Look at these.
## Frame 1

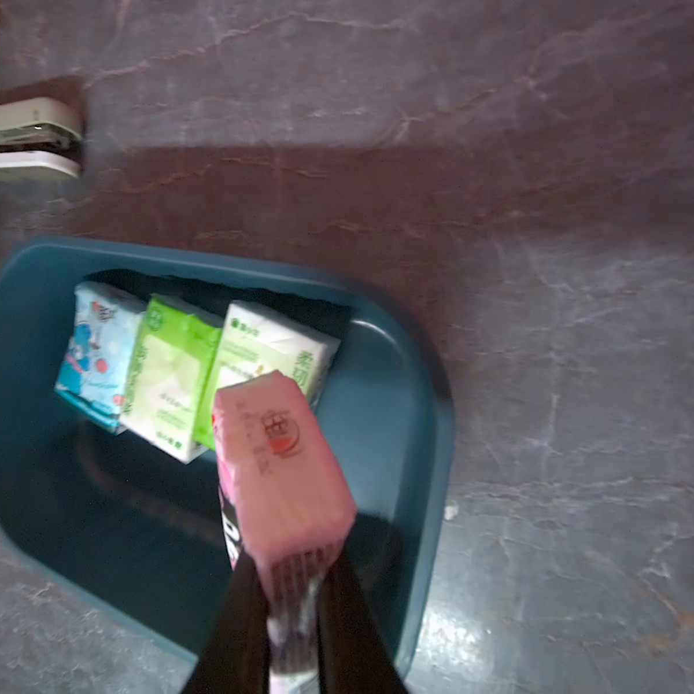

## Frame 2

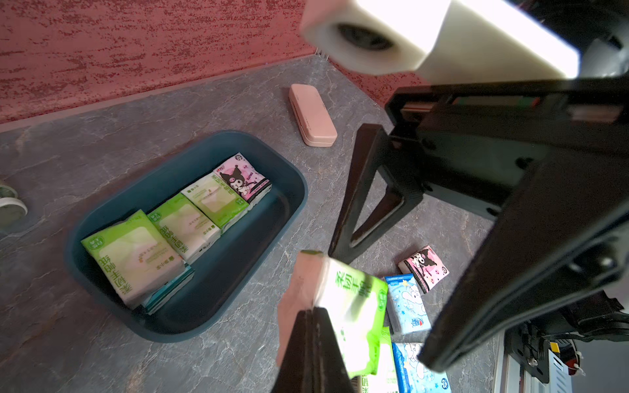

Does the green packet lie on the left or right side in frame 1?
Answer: Left
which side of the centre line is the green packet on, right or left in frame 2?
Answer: Left
